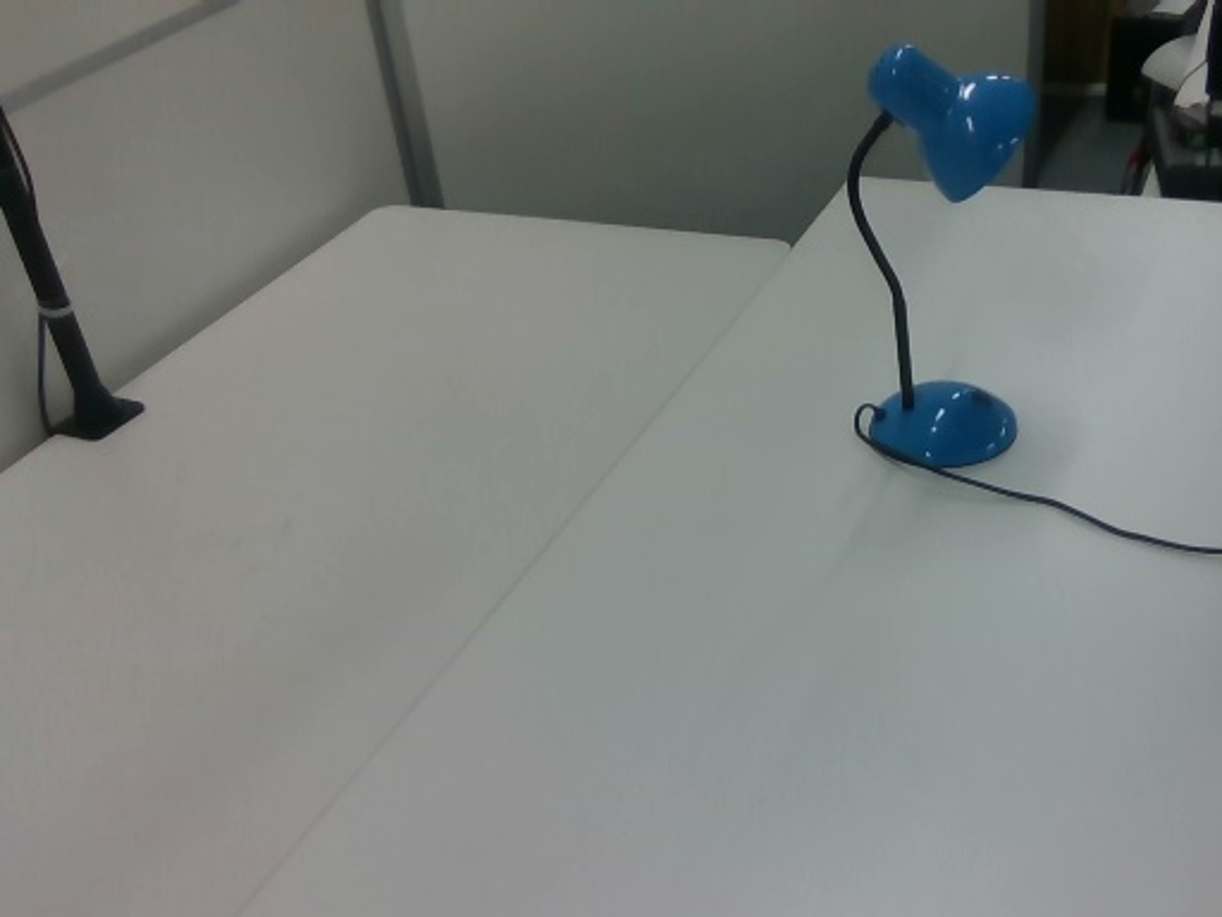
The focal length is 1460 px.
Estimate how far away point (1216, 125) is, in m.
1.06
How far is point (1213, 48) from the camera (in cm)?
101.9
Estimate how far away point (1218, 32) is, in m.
1.01
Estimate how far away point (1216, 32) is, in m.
1.01
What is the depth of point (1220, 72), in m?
1.13
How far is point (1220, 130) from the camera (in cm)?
106.4
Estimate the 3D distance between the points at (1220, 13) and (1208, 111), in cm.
7.6
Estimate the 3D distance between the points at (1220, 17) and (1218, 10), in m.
0.005
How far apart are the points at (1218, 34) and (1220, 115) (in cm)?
6.2
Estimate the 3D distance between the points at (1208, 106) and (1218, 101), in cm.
1.1
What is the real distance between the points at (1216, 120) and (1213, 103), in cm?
1.2
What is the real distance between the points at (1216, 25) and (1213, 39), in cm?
0.9
